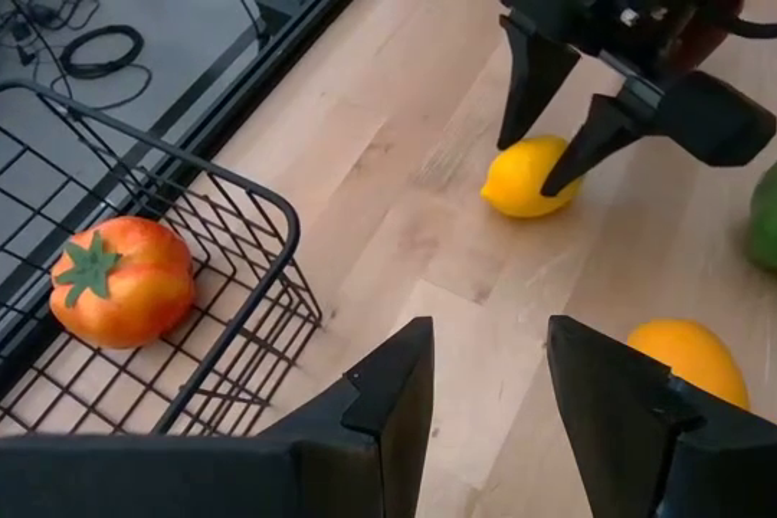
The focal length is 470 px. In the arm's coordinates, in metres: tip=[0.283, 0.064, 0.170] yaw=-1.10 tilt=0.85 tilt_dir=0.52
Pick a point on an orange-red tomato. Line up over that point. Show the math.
Orange-red tomato: at (121, 321)
Where the gripper would land: (482, 447)
Offset right in the image ≈ -0.207 m
Offset up in the image ≈ 0.063 m
Image right, in the arm's axes = (cos(yaw), sin(yaw)) = (cos(-1.10), sin(-1.10)) = (0.454, -0.891)
Image up, in the arm's axes = (-sin(yaw), cos(yaw)) = (0.891, 0.454)
Move = offset right × image right + offset up × image up = -0.207 × (0.454, -0.891) + 0.063 × (0.891, 0.454) = (-0.038, 0.213) m
Target = tip + move = (0.283, 0.064) + (-0.038, 0.213) = (0.245, 0.277) m
Distance to move = √((-0.038)² + 0.213²) = 0.216 m
Lined up to begin with (within 0.02 m)? 0.216 ≥ 0.02, so no
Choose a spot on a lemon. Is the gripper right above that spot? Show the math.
Lemon: at (521, 166)
Where the gripper would land: (482, 447)
Offset right in the image ≈ 0.028 m
Offset up in the image ≈ 0.159 m
Image right, in the arm's axes = (cos(yaw), sin(yaw)) = (cos(-1.10), sin(-1.10)) = (0.454, -0.891)
Image up, in the arm's axes = (-sin(yaw), cos(yaw)) = (0.891, 0.454)
Move = offset right × image right + offset up × image up = 0.028 × (0.454, -0.891) + 0.159 × (0.891, 0.454) = (0.154, 0.047) m
Target = tip + move = (0.283, 0.064) + (0.154, 0.047) = (0.437, 0.111) m
Distance to move = √(0.154² + 0.047²) = 0.161 m
Lined up (within 0.02 m)? 0.161 ≥ 0.02, so no
